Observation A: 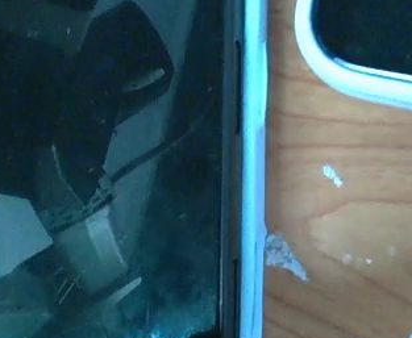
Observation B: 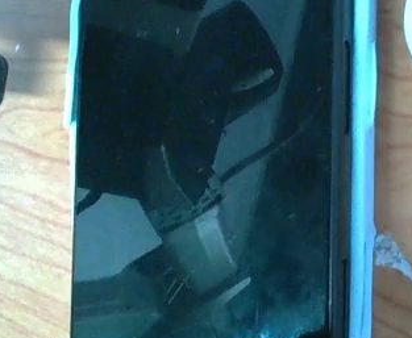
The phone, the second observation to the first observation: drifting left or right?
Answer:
left
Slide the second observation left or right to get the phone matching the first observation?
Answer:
left
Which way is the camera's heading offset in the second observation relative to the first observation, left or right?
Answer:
left
